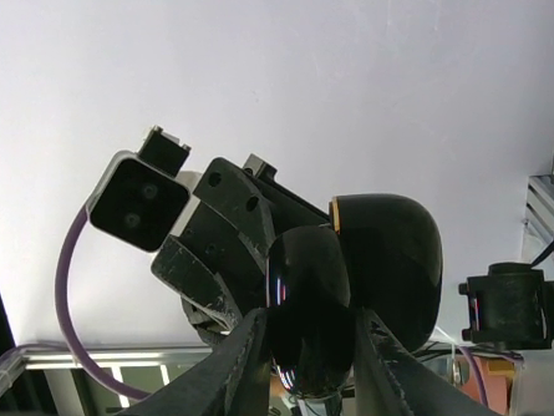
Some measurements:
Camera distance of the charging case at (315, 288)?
About 4.9 inches from the camera.
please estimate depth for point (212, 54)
It's 31.5 inches away.
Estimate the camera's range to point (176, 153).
About 11.9 inches from the camera.
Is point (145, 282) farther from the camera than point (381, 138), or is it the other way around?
Point (145, 282) is more distant.
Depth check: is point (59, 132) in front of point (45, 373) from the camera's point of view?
yes
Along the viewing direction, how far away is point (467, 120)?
It's about 31.0 inches away.
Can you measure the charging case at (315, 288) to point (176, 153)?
Approximately 7.6 inches.
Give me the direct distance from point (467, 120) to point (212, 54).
The distance is about 15.1 inches.
